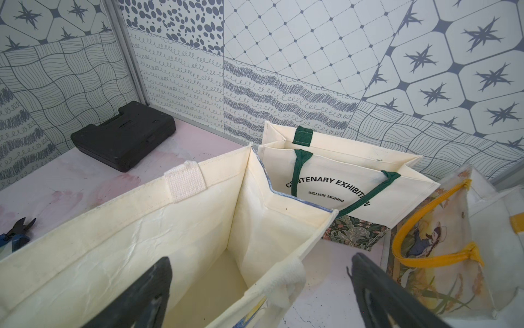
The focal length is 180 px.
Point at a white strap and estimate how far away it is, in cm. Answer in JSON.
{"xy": [184, 179], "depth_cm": 23.0}
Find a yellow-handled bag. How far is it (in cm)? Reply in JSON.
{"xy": [444, 242], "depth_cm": 34.9}
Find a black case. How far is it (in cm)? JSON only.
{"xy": [117, 142], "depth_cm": 53.6}
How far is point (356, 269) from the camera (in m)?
0.093
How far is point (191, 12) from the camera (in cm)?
51.5
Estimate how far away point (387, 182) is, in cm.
34.1
